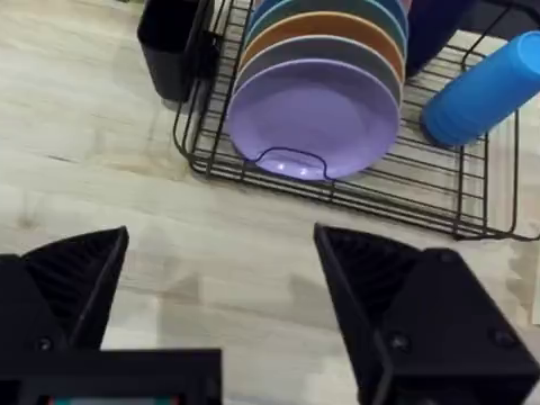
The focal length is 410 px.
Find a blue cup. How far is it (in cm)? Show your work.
Location: (492, 90)
Edge pixels: (475, 64), (511, 112)
Span in pixels = sqrt((511 - 475)**2 + (112 - 64)**2) = 60 px
Actual span ~ 6.4 cm
Distance from the camera = focal length * actual span / span in pixels = 410 * 6.4 / 60 = 43.7 cm
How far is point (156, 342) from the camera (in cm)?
44.2
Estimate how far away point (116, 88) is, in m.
0.527
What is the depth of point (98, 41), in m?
0.545
